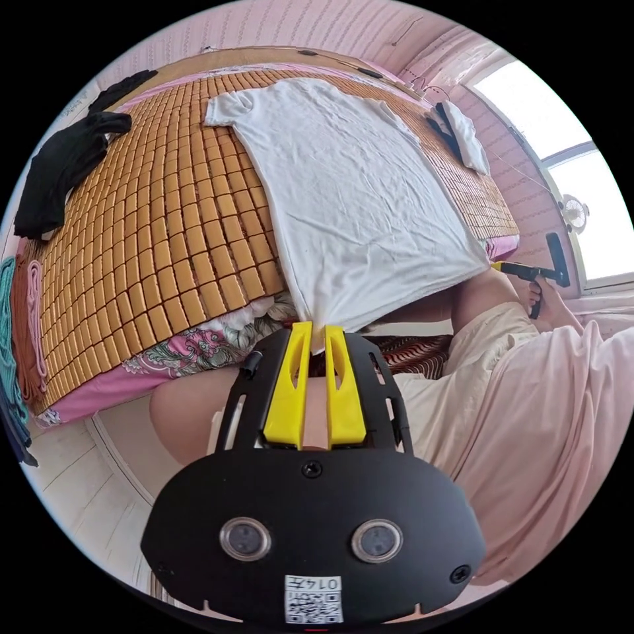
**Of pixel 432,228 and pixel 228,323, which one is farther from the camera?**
Pixel 432,228

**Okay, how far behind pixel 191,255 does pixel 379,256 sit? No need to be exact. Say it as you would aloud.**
Seventy-three millimetres

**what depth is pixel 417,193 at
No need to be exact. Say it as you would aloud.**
Three hundred millimetres

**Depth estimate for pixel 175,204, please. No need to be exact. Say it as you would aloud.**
One hundred seventy-four millimetres

